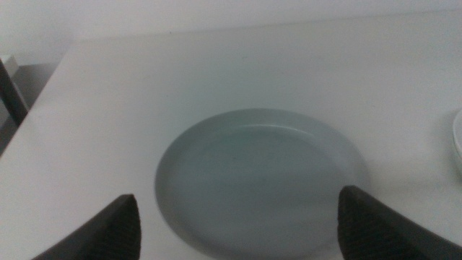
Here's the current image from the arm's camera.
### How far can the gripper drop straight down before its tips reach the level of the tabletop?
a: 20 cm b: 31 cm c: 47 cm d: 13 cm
d

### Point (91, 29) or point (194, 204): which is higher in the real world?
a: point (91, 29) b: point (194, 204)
a

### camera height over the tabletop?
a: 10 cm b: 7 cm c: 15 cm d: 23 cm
d

